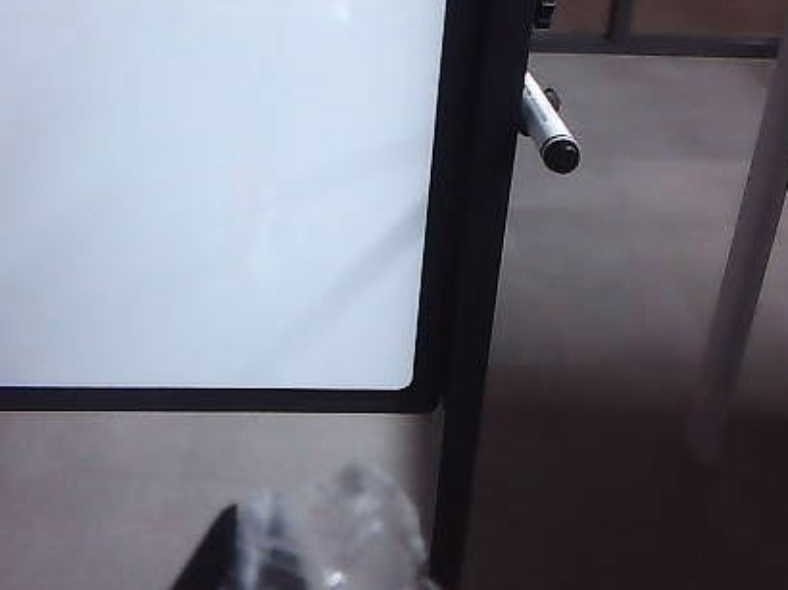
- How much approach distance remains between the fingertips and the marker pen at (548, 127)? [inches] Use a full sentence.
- The marker pen at (548, 127) lies ahead of the gripper tips, along the gripper axis, by 11.6 in.
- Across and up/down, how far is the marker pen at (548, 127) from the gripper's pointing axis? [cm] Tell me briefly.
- Move 10.2 cm right and 10.9 cm down.
